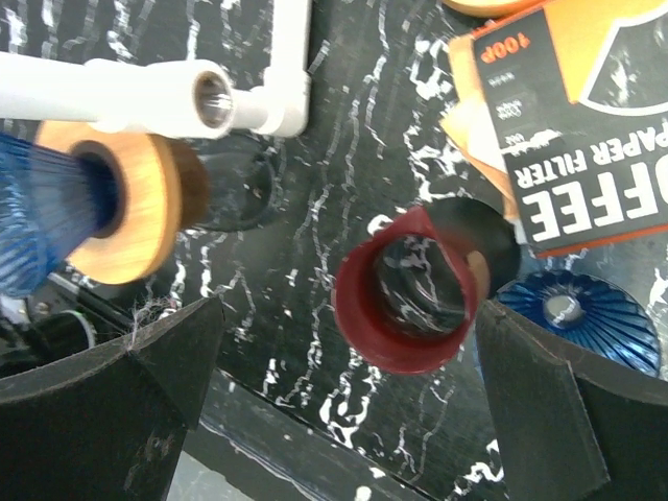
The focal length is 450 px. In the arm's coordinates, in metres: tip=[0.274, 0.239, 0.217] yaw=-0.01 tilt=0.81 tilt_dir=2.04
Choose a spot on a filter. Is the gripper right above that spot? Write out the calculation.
Filter: at (44, 192)
Where the gripper would land: (474, 234)
Error right in the image ≈ -0.174 m
Error up in the image ≈ 0.035 m
Image right, in the arm's axes = (cos(yaw), sin(yaw)) = (cos(-0.01), sin(-0.01)) = (1.000, -0.010)
Image up, in the arm's axes = (-sin(yaw), cos(yaw)) = (0.010, 1.000)
Move = error right × image right + error up × image up = -0.174 × (1.000, -0.010) + 0.035 × (0.010, 1.000) = (-0.174, 0.037) m
Goal = tip + move = (0.274, 0.239) + (-0.174, 0.037) = (0.100, 0.276) m
Distance to move = √((-0.174)² + 0.037²) = 0.178 m
Lined up (within 0.02 m)? 0.178 ≥ 0.02, so no
